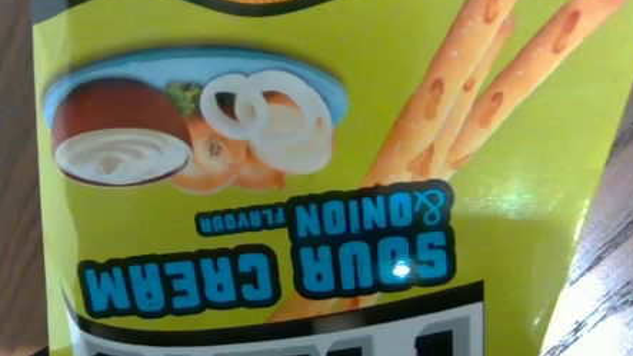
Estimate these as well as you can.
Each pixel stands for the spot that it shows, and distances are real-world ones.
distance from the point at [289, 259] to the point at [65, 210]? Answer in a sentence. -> The distance of the point at [289, 259] from the point at [65, 210] is about 3.2 centimeters.
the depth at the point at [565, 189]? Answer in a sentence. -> Looking through the camera, the point at [565, 189] is about 6.6 centimeters away.
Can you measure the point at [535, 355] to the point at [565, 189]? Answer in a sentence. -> The point at [535, 355] and the point at [565, 189] sit about 2.5 centimeters from each other.
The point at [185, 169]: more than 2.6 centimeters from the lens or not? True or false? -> True.
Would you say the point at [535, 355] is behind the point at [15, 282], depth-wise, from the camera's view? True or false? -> False.
